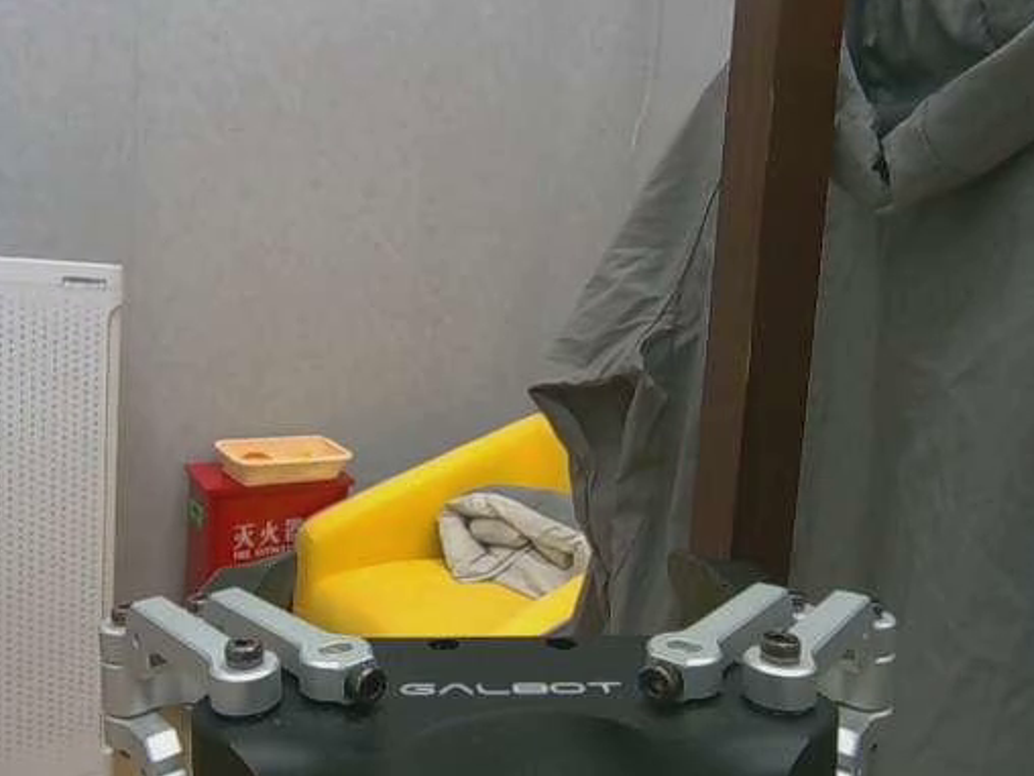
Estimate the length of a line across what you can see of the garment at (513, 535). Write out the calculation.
Actual span ≈ 23.3 cm
Edge pixels: (513, 487), (513, 589)
Apparent span = 589 - 487 = 102 px
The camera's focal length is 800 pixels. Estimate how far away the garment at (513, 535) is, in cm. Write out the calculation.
Depth = focal length * actual span / apparent span = 800 * 23.3 / 102 = 182.7 cm
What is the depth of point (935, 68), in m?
0.364
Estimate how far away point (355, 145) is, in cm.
200.0
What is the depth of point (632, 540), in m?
0.553
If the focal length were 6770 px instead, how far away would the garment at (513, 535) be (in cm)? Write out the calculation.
Depth = focal length * actual span / apparent span = 6770 * 23.3 / 102 = 1546.5 cm
